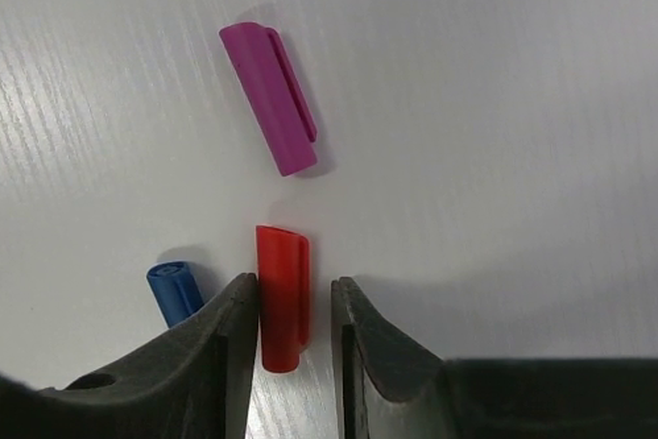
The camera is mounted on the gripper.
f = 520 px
If the picture were gradually cropped from its left side, which of the blue cap seen at 170,280 or the red cap seen at 282,248 would survive longer?
the red cap
If the photo is flipped horizontally, on which side of the blue cap seen at 170,280 would the red cap seen at 282,248 appear: left or right?
left
